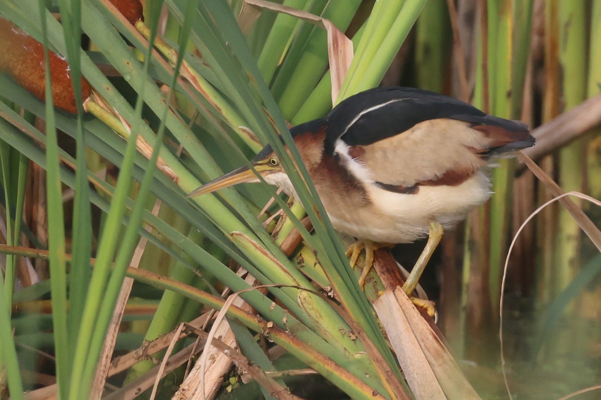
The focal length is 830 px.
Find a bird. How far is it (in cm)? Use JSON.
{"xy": [394, 168], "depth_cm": 57.0}
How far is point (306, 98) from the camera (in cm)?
64.1
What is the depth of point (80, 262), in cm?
39.1
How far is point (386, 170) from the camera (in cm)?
57.1
